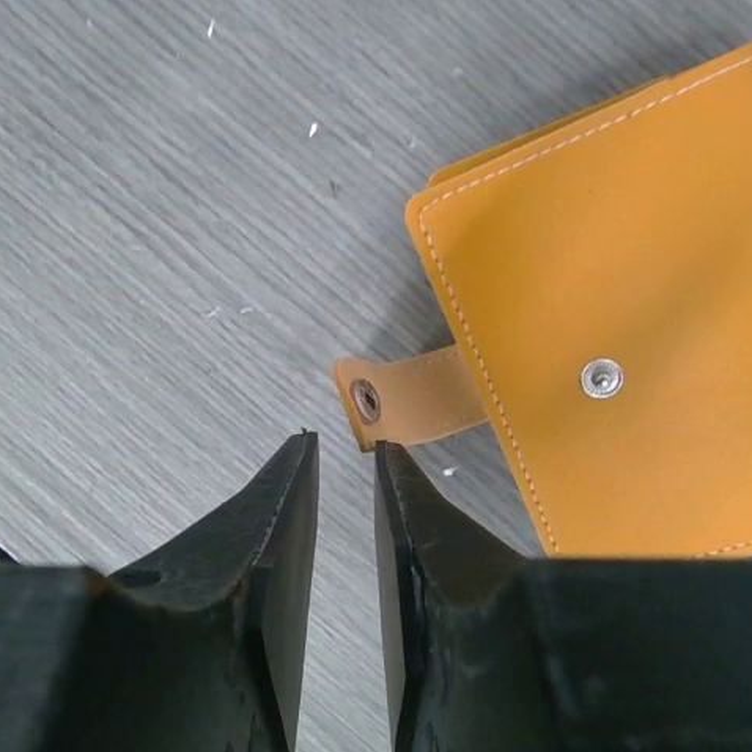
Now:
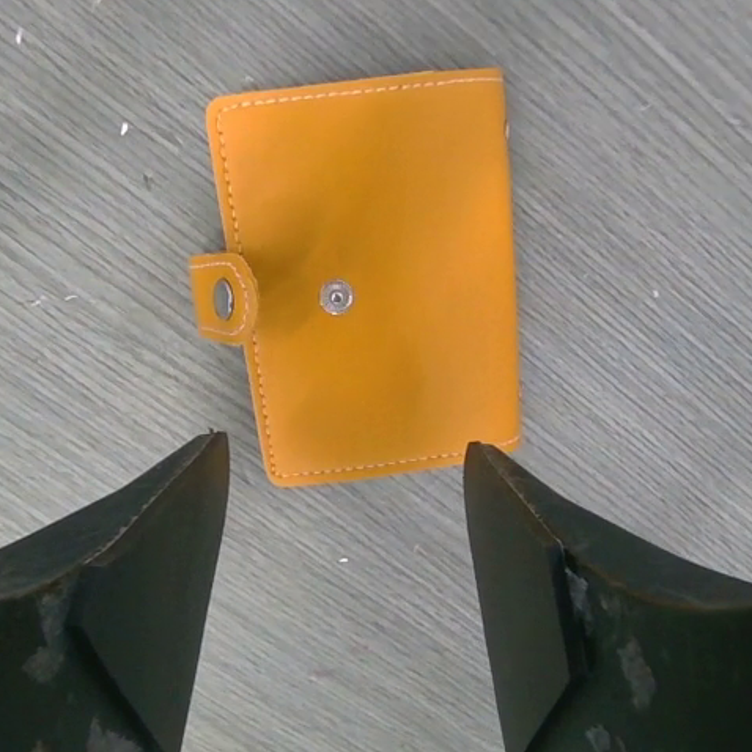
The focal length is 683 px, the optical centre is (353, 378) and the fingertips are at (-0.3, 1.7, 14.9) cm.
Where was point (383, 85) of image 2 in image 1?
[631, 109]
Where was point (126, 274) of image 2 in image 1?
[305, 289]
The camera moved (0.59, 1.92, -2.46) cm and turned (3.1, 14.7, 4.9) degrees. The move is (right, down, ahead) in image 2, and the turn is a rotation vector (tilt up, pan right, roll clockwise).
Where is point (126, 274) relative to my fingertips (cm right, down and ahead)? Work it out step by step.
Same point in image 1: (305, 289)
Lens distortion: small
Corrected for the turn = (305, 289) rotated by (-3.1, -14.7, -4.9) degrees = (116, 335)
Disparity in y = 335 - 274 = 61 px
Pixels from centre = 335 - 378 = -43 px
Depth = (focal length * move down - pixels from centre * move ahead) / disparity = (683 * 1.92 - (-43) * (-2.46)) / 61 = (1311.36 - 105.78) / 61 = 1205.58 / 61 = 19.8 cm
Right of the camera = (x - centre x) * depth / focal length = (126 - 353) * 19.8 / 683 = -6.6 cm
Down from the camera = (y - centre y) * depth / focal length = (274 - 378) * 19.8 / 683 = -3.0 cm
From the fingertips = (right, down, depth) - fingertips = (-6.6, -3.0, 19.8) - (-0.3, 1.7, 14.9) = (-6.3, -4.7, 4.9) cm
Between the fingers? no
